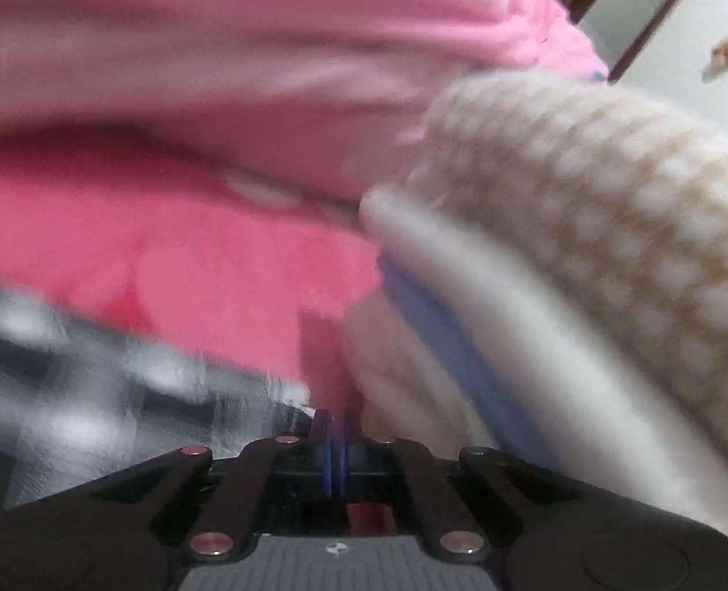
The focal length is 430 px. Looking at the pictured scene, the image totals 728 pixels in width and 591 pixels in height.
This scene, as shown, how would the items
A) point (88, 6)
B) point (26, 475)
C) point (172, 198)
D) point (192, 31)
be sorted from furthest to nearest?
point (172, 198) > point (192, 31) > point (88, 6) > point (26, 475)

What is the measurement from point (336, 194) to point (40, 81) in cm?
22.8

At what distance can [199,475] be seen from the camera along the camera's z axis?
7.8 cm

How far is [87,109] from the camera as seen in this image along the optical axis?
0.172 meters

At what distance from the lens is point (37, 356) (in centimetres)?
10.1

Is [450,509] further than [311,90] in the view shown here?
No

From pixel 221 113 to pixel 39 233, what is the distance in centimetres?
12.9

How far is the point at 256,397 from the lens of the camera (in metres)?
0.147

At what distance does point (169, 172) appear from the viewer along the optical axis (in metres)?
0.222

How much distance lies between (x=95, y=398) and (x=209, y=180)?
17.0cm

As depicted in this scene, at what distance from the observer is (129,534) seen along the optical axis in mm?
51

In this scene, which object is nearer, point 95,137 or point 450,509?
point 450,509

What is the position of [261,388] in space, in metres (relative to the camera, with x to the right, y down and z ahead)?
(-0.038, 0.034, 0.152)

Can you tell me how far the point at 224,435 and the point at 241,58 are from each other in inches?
7.44

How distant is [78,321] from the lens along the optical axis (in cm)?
12.1

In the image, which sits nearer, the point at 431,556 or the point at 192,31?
the point at 431,556

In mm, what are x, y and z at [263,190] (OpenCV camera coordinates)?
(-66, -70, 272)

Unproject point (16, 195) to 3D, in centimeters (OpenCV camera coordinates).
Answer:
(-15.1, -4.7, 13.8)

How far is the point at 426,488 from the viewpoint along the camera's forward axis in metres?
0.075

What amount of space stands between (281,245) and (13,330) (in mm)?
158

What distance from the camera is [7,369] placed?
0.297 feet

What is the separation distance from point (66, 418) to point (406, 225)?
5.11 inches

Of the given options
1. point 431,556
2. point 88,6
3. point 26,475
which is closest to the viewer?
point 431,556
